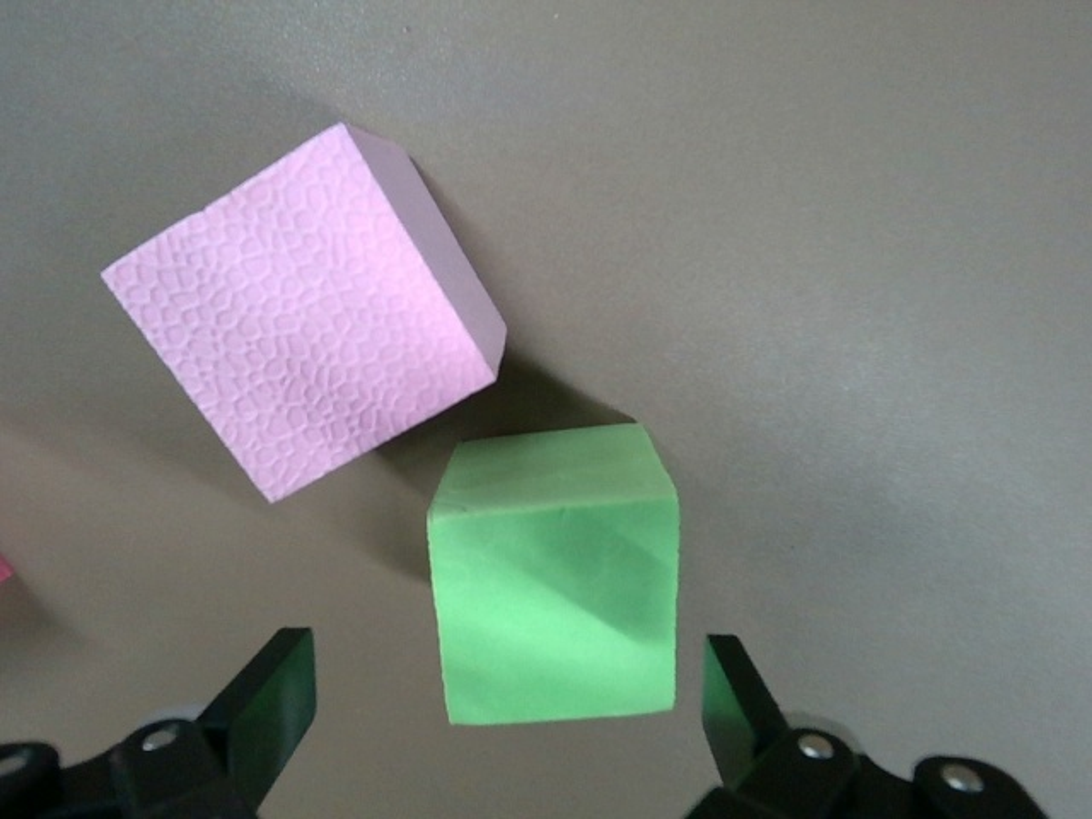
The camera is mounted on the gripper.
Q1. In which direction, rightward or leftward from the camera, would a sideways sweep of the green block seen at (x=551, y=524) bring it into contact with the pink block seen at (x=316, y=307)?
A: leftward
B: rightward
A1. A

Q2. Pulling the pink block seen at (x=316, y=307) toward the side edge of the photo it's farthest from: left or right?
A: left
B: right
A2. B

